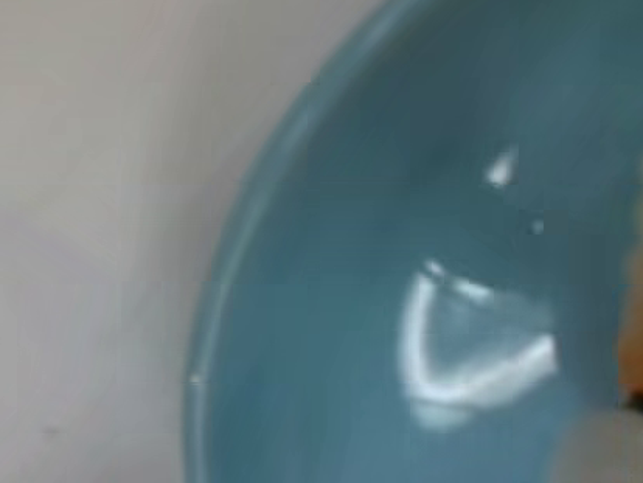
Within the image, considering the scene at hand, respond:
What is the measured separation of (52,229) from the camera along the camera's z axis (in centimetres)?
16.5

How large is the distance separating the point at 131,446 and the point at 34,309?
0.105ft

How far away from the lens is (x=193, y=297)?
173 millimetres

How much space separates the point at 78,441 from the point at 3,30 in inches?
2.95

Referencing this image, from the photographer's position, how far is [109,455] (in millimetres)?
185

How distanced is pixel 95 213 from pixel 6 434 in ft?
0.153

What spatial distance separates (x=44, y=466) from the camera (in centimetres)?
18.5

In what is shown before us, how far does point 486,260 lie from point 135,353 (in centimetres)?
6.3

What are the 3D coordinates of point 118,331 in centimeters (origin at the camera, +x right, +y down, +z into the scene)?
(-3.5, 1.5, 17.4)

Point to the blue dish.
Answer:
[336, 399]

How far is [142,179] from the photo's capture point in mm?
163

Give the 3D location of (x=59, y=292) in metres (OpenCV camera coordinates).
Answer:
(-0.044, 0.009, 0.170)

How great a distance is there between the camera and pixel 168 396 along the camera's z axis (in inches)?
7.08

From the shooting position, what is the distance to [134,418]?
0.597 feet

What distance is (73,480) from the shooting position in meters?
0.187
